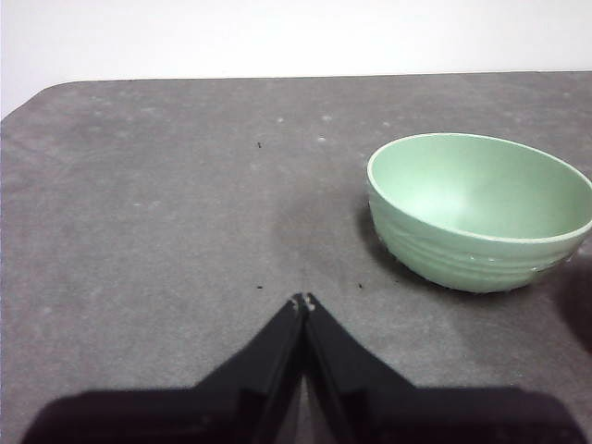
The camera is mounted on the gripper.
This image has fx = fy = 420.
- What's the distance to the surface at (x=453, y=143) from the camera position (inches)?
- approx. 13.9 inches
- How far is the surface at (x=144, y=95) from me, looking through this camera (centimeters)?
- approx. 66.6 centimeters
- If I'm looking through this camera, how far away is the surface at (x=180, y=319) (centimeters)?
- approx. 28.1 centimeters
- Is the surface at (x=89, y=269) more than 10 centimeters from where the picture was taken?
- yes
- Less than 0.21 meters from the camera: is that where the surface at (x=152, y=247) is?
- no
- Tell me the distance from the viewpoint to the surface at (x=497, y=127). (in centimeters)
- approx. 56.3 centimeters
